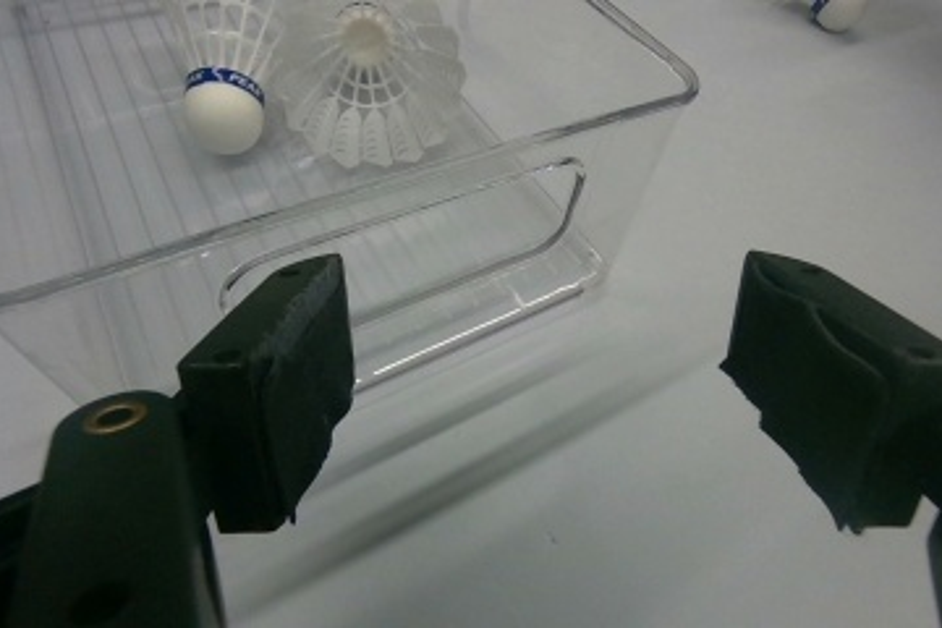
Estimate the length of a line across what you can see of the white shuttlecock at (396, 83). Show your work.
Physical size ≈ 6.8 cm
Endpoints: (278, 83), (461, 83)
Apparent size = 461 - 278 = 183 px
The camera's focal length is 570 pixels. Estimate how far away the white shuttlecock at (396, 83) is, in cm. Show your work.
Distance = focal length × physical size / apparent size = 570 × 6.8 / 183 = 21.2 cm
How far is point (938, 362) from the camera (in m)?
0.07
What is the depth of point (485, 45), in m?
0.28
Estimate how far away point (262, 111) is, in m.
0.20
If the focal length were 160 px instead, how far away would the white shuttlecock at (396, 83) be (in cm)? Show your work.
Distance = focal length × physical size / apparent size = 160 × 6.8 / 183 = 5.9 cm
